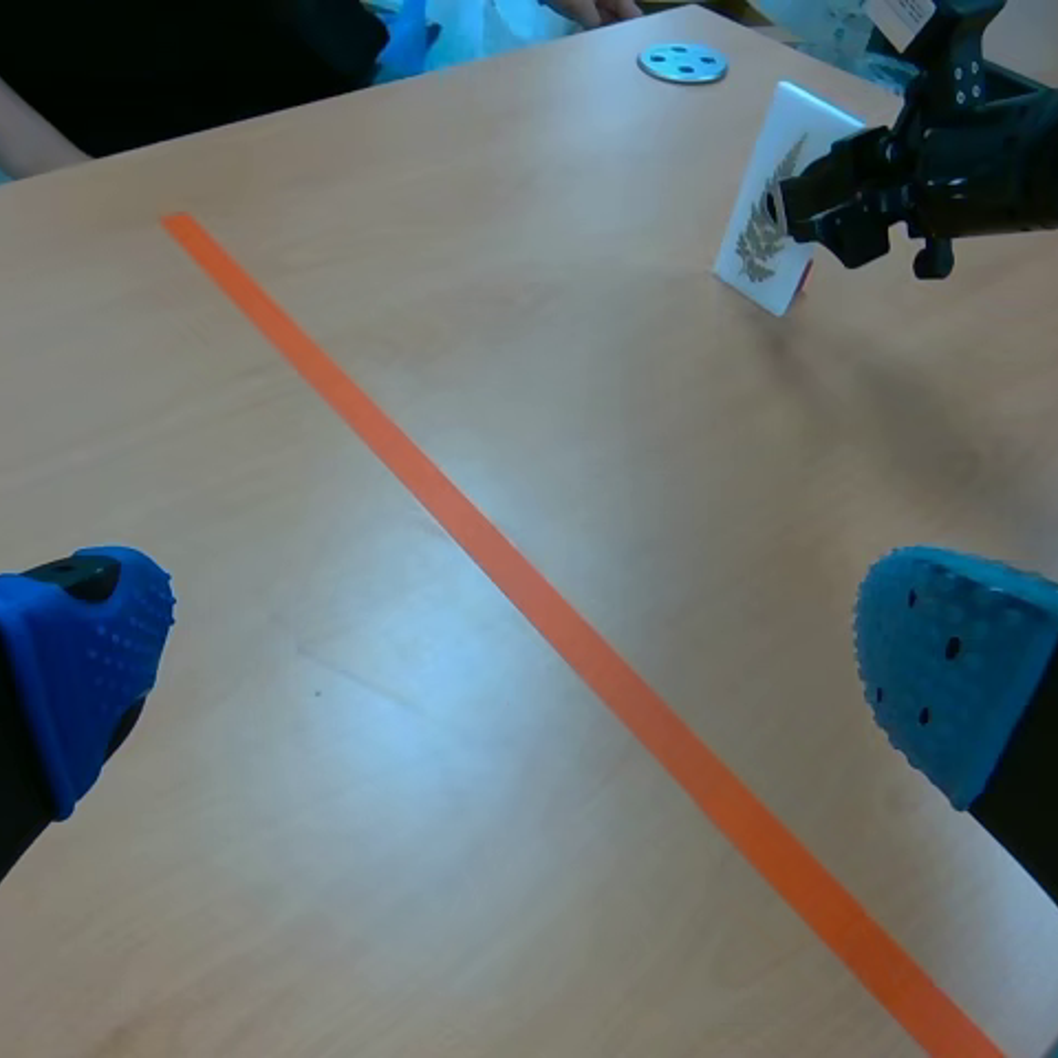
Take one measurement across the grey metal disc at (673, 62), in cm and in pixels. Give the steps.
Physical size ≈ 7.5 cm
Opposite edges: (640, 62), (726, 62)
Apparent size = 726 - 640 = 86 px
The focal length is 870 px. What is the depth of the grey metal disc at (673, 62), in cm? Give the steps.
Depth = focal length · physical size / apparent size = 870 · 7.5 / 86 = 75.9 cm
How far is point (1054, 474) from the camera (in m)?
0.440
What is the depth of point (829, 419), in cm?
45.7
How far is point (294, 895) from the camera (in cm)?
29.0
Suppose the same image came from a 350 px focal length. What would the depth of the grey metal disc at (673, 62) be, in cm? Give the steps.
Depth = focal length · physical size / apparent size = 350 · 7.5 / 86 = 30.5 cm
